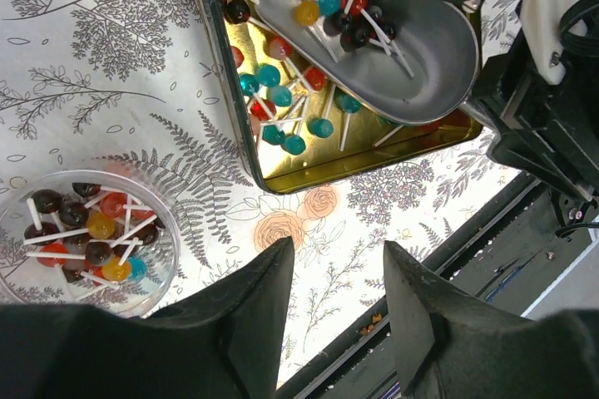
Are the gripper and the gold tin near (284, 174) aligned to within 4 centimetres? (yes/no)
No
